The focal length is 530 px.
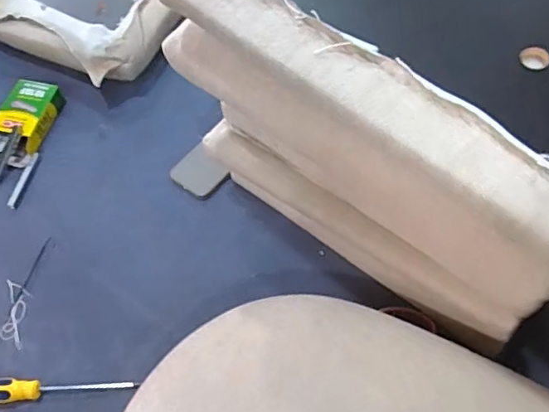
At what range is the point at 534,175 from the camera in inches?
14.52

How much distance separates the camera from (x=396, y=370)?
1.840ft

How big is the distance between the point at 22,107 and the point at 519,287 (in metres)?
0.808

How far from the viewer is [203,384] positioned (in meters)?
0.601

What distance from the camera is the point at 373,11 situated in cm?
47.7

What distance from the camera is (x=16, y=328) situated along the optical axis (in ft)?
2.396

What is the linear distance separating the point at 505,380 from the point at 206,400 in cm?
32.2

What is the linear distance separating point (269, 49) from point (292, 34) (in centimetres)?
2.3

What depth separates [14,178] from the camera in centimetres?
87.1

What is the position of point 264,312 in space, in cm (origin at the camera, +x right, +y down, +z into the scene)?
(-1.3, 13.3, 65.4)

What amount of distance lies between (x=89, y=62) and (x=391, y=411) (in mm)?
733

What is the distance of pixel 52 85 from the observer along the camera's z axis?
92.2 cm

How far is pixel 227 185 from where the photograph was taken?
0.825 m

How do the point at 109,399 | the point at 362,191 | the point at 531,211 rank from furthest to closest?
1. the point at 109,399
2. the point at 362,191
3. the point at 531,211

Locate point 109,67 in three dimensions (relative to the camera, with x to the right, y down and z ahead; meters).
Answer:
(-0.282, -0.236, 0.904)

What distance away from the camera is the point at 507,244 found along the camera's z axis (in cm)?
41.8

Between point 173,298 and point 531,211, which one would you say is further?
point 173,298

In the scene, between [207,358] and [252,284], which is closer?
[207,358]

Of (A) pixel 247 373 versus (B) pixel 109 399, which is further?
(B) pixel 109 399

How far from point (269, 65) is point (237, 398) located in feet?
1.178

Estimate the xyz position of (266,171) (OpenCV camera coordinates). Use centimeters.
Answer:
(-1.0, -4.5, 68.8)

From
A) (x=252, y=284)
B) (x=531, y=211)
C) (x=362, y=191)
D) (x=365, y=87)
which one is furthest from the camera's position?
(x=252, y=284)

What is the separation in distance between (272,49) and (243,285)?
387 millimetres
